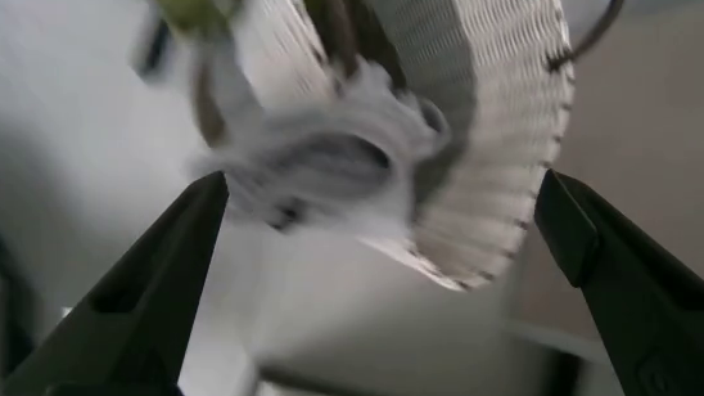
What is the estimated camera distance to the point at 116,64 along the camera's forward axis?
0.645 meters

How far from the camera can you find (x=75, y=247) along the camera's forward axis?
0.618 meters

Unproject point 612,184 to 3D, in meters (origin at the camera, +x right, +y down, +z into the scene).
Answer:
(0.562, -0.029, 0.890)

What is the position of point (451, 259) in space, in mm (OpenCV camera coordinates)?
(106, 65, 444)

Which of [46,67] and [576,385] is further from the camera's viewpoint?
[576,385]

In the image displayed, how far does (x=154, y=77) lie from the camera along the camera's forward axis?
0.670 meters

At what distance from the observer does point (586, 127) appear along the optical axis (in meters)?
0.980

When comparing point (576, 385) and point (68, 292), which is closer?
point (68, 292)

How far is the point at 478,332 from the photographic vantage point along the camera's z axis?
3.126 ft

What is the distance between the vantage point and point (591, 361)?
89.0 cm

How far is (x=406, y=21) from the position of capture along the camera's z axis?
0.604 m

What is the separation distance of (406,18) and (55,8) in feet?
1.699

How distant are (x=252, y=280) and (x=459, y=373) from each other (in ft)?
1.698

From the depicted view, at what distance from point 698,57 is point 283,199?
0.950 metres

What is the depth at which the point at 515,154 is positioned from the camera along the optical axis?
0.453 metres

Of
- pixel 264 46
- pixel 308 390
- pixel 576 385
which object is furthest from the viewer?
pixel 576 385

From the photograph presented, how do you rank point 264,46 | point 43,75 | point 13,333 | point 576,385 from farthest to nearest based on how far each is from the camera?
point 576,385
point 43,75
point 13,333
point 264,46

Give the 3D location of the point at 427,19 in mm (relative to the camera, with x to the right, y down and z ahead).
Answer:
(104, -247, 573)

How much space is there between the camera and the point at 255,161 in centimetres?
30.0

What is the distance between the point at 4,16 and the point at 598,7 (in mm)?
1358

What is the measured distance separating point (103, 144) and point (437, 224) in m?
0.516

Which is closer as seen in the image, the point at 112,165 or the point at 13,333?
the point at 13,333

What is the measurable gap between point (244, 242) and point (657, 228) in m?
0.774
